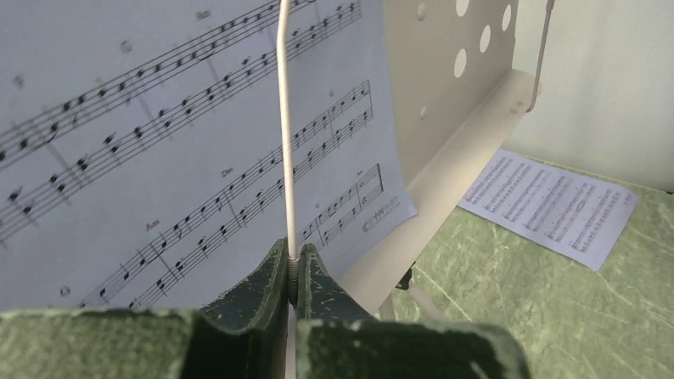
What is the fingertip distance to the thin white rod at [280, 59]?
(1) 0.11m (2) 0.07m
2
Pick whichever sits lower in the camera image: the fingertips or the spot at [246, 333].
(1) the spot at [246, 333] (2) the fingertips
1
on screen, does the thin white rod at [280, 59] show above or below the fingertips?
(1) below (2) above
2
